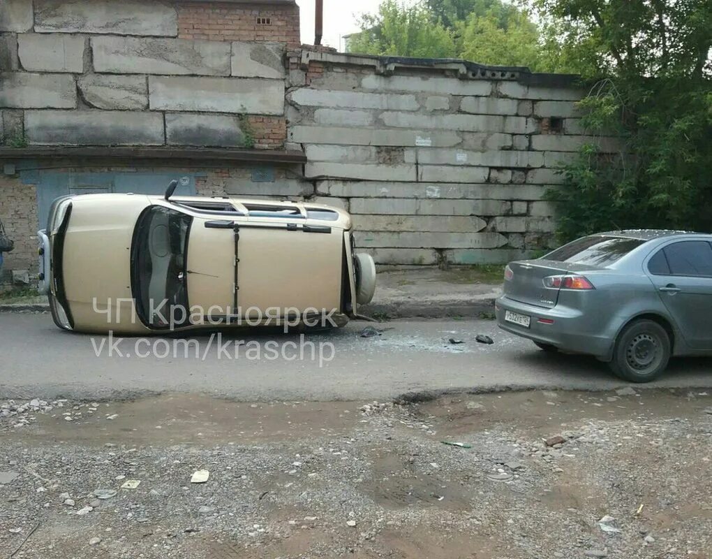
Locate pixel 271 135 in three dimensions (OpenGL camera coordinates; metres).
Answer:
(-1.54, 2.61, -11.76)

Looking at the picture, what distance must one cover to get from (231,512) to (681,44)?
1147cm

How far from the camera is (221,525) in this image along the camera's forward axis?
3.50 meters

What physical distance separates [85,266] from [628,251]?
19.4 feet

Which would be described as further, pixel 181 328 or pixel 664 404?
pixel 181 328

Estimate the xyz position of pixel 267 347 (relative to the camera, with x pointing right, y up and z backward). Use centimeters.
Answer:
(-103, -80, -757)

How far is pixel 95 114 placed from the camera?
11219 mm

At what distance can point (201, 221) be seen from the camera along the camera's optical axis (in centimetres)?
742

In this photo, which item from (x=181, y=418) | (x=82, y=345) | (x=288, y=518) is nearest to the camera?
(x=288, y=518)

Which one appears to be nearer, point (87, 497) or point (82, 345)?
point (87, 497)

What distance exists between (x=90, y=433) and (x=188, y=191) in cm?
733

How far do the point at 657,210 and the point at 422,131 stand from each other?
4712 mm

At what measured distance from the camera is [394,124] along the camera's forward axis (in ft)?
39.9

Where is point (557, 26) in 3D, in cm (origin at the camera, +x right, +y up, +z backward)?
(408, 512, -1308)

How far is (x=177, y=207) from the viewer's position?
748cm

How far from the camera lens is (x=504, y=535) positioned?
11.5 feet

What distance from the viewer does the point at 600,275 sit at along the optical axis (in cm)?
625

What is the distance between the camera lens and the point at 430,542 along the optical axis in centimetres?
340

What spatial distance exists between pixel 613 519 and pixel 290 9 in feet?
34.1

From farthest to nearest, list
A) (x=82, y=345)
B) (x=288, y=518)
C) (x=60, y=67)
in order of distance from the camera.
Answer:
(x=60, y=67) → (x=82, y=345) → (x=288, y=518)

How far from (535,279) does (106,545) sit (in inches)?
188

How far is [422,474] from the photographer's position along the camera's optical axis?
4188mm

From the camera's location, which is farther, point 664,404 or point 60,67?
point 60,67
